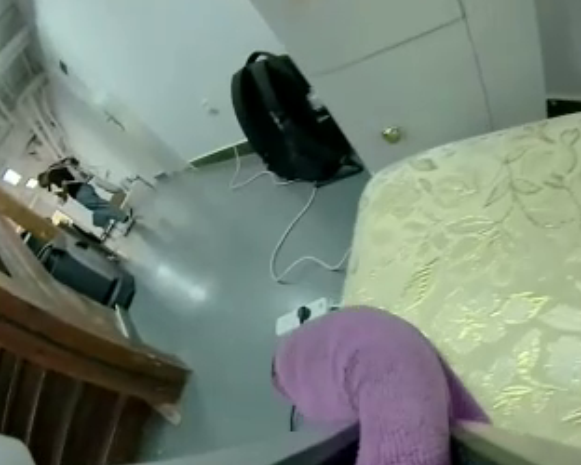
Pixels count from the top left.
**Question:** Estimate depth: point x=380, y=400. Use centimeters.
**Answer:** 8.5 centimeters

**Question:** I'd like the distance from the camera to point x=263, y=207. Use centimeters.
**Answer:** 138.3 centimeters

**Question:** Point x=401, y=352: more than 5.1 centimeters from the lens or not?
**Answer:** yes

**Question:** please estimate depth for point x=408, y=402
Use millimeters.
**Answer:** 80 millimeters

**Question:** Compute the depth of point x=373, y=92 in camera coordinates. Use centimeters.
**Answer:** 34.7 centimeters

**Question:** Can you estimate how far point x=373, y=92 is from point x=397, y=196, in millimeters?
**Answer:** 213 millimeters

